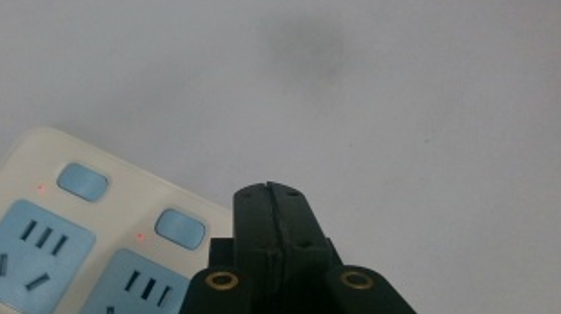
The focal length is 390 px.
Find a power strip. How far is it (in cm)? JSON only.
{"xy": [71, 247], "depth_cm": 14.1}
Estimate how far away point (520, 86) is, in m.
0.242
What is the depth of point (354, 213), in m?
0.193
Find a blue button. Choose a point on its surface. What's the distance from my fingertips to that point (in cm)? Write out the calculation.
Where the fingertips would meet: at (264, 213), depth ≈ 11.2 cm
Blue button: at (80, 180), depth ≈ 15.1 cm
Ahead = object depth − fingertip depth = 15.1 − 11.2 = 3.9 cm
Right of the fingertips ≈ -6.7 cm
Down from the fingertips ≈ -1.0 cm
Total distance = √(ahead² + right² + down²) = √(3.9² + (-6.7)² + (-1.0)²) = 7.8 cm
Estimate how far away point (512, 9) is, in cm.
27.0
